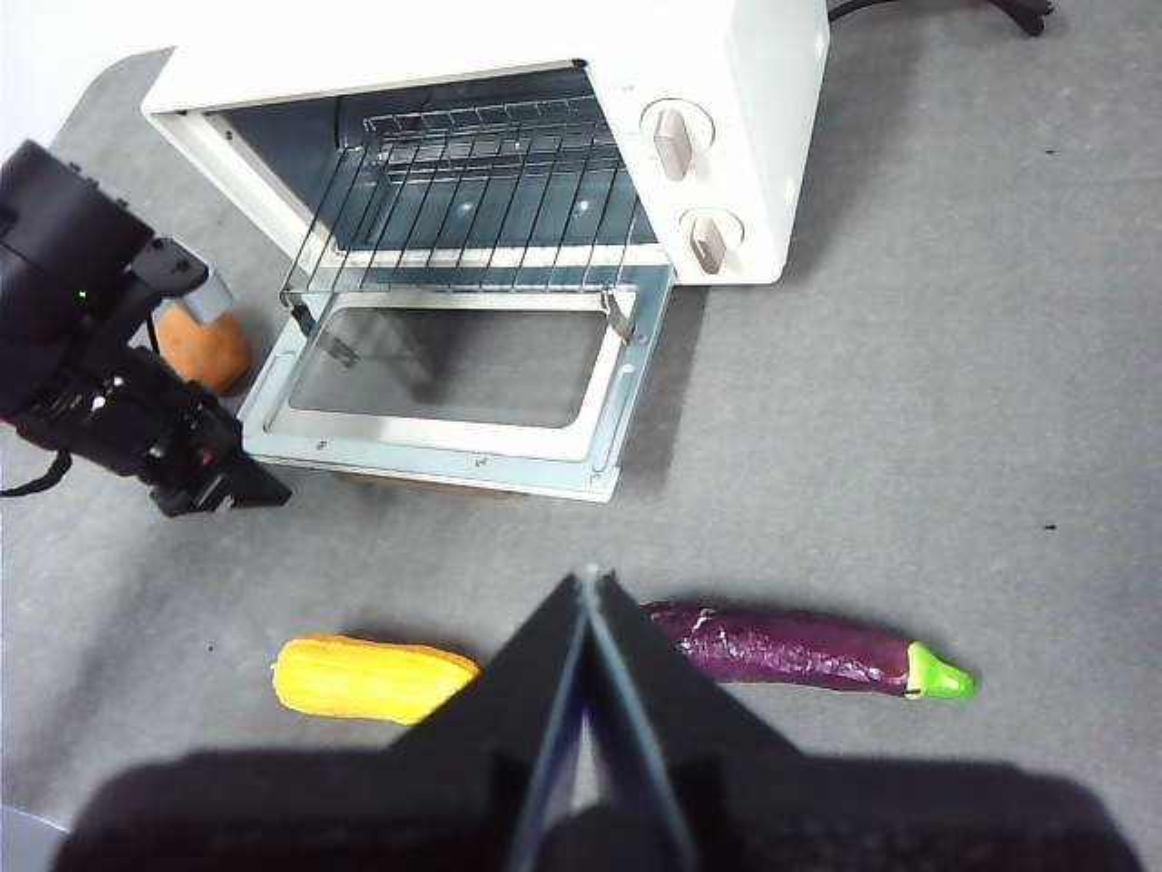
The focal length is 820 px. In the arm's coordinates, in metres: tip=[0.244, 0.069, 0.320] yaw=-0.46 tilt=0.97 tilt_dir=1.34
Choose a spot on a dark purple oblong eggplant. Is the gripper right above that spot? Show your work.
Dark purple oblong eggplant: pixel (799, 647)
Going straight down, the gripper lands at: (793, 830)
Offset right in the image: about 0.017 m
Offset up in the image: about 0.072 m
Image right, in the arm's axes = (cos(yaw), sin(yaw)) = (cos(-0.46), sin(-0.46)) = (0.896, -0.444)
Image up, in the arm's axes = (-sin(yaw), cos(yaw)) = (0.444, 0.896)
Move = offset right * image right + offset up * image up = 0.017 * (0.896, -0.444) + 0.072 * (0.444, 0.896) = (0.047, 0.057) m
New position = tip + move = (0.244, 0.069) + (0.047, 0.057) = (0.291, 0.126) m
Distance to move = sqrt(0.047^2 + 0.057^2) = 0.074 m
Lined up (within 0.02 m)? 0.074 >= 0.02, so no
